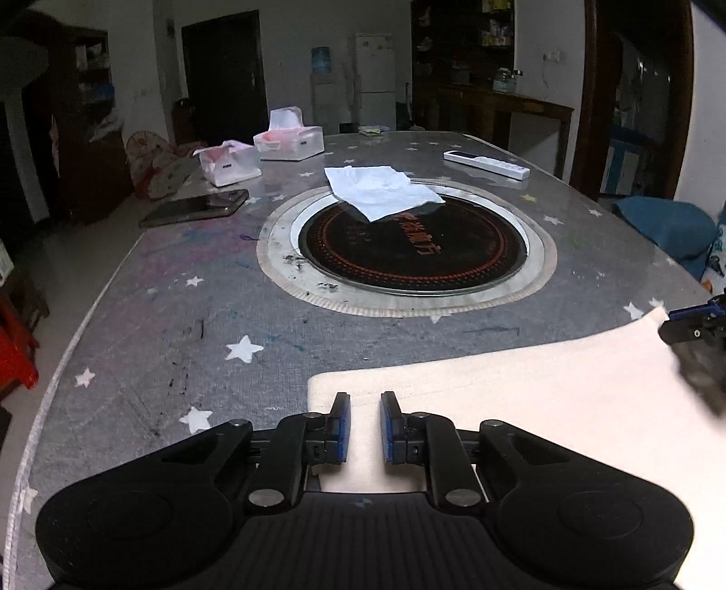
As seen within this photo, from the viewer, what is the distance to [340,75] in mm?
3598

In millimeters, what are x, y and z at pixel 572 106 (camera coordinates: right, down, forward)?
(1445, -1481, 1668)

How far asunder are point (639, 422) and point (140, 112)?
4.30 m

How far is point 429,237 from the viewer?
1.080ft

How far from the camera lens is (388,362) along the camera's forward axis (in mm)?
200

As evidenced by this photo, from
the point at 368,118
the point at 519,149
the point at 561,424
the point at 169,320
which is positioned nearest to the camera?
the point at 561,424

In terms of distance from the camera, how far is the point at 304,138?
0.56 metres

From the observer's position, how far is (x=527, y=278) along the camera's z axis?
10.45 inches

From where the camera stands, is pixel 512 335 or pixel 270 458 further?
pixel 512 335

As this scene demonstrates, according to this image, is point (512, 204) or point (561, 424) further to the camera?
point (512, 204)

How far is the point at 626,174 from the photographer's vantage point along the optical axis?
7.121 ft

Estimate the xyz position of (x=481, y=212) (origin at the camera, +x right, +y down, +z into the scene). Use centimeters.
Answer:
(14.0, -12.9, 37.6)

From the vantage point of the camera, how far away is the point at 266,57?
328.0 cm

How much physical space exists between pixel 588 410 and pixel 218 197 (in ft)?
1.58

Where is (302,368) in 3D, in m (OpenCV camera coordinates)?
(-0.038, 0.029, 0.199)

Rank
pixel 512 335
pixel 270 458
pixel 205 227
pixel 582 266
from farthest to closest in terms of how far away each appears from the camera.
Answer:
1. pixel 205 227
2. pixel 582 266
3. pixel 512 335
4. pixel 270 458

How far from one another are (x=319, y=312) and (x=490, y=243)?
0.19m

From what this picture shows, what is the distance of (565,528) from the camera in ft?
0.15

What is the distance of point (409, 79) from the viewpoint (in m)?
3.74

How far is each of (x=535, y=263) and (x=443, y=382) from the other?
0.18 metres

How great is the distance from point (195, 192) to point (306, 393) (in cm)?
47.3

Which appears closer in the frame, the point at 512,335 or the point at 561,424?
the point at 561,424

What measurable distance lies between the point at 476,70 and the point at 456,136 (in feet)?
9.83
